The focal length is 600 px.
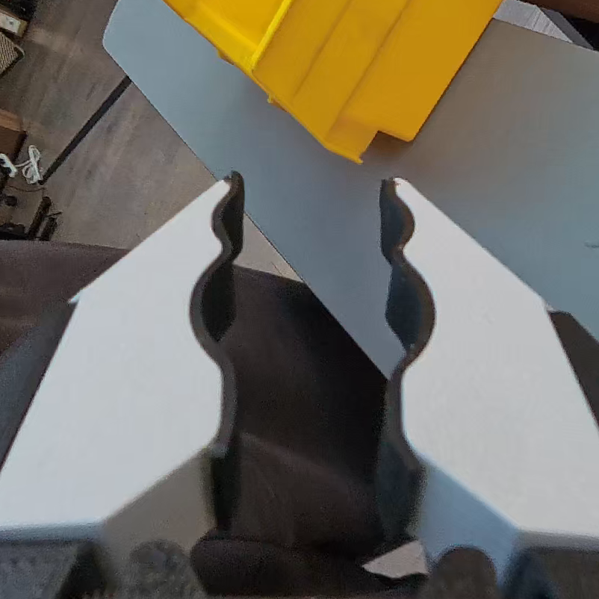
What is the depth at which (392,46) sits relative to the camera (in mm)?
227

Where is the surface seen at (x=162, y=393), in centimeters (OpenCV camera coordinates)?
(-1.8, 1.2, 8.0)

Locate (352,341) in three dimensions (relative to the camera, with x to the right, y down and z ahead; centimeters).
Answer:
(2.8, 2.0, 31.5)

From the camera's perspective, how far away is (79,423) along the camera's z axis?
7.7cm

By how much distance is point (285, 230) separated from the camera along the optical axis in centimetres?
33.9

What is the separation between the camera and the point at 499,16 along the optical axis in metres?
0.270

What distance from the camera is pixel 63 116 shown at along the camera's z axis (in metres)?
3.562

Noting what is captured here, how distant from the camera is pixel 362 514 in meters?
0.261

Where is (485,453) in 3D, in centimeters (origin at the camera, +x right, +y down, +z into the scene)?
(2.2, 1.8, 7.2)

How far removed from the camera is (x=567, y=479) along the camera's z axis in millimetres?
70

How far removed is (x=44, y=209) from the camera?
3.315 m

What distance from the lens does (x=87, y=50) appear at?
3.509 meters
